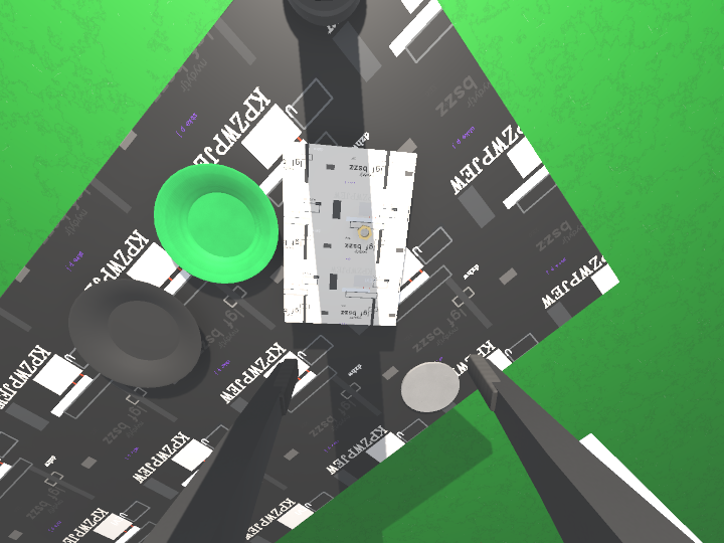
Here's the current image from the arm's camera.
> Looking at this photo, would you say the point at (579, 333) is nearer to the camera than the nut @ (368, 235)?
no
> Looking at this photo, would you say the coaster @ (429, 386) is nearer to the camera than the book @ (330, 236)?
no
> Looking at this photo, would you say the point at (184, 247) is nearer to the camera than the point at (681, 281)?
yes
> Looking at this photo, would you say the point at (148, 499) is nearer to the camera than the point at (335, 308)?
no
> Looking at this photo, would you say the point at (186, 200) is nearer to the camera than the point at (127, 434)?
yes
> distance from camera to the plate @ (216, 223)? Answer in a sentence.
The camera's distance to the plate @ (216, 223) comes out to 13.7 inches.
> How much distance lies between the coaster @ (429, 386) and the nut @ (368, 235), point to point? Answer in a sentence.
Measured in 3D, the distance from the coaster @ (429, 386) to the nut @ (368, 235) is 11.3 inches.
